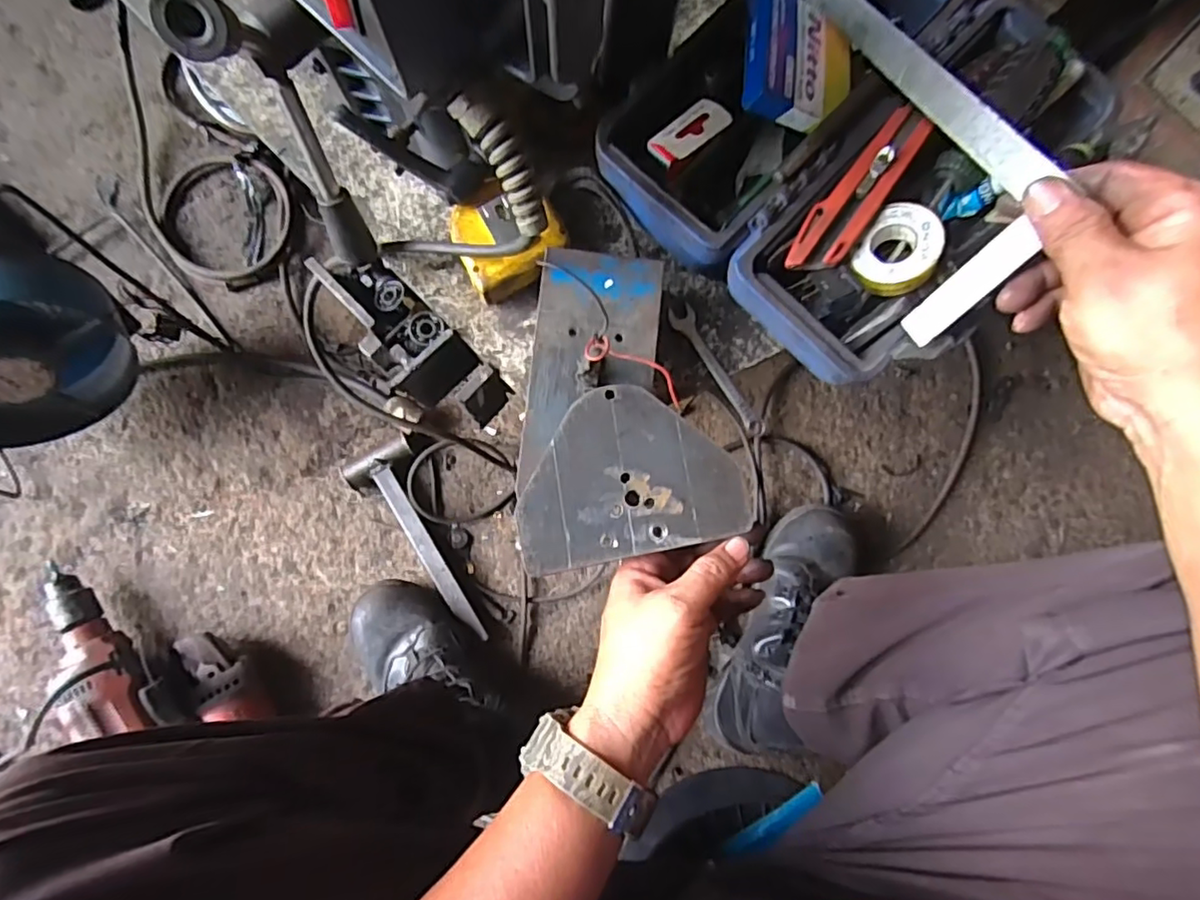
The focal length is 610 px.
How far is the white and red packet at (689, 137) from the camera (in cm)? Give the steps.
Edges: (655, 158), (722, 105)
Actual size across the line of sight ~ 5.5 cm
Apparent size = sqrt((722 - 655)**2 + (158 - 105)**2) = 85 px
Depth = focal length * actual size / apparent size = 610 * 5.5 / 85 = 39.5 cm
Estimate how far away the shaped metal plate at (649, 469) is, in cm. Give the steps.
Edges: (516, 518), (743, 472)
Actual size across the line of sight ~ 14.3 cm
Apparent size = sqrt((743 - 516)**2 + (518 - 472)**2) = 232 px
Depth = focal length * actual size / apparent size = 610 * 14.3 / 232 = 37.6 cm
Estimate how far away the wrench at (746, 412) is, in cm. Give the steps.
Edges: (672, 301), (755, 437)
Actual size across the line of sight ~ 11.5 cm
Apparent size = sqrt((755 - 672)**2 + (437 - 301)**2) = 159 px
Depth = focal length * actual size / apparent size = 610 * 11.5 / 159 = 44.1 cm
